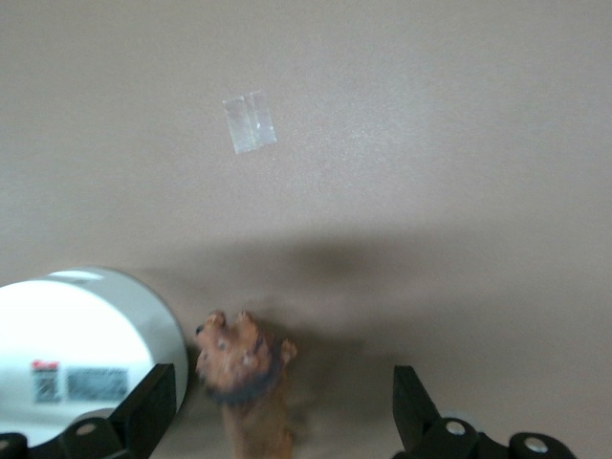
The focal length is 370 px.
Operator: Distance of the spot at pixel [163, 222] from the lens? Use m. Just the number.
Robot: 0.209
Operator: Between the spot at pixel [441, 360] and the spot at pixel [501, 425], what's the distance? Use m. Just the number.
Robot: 0.051
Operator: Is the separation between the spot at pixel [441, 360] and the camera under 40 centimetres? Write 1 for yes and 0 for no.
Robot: 1
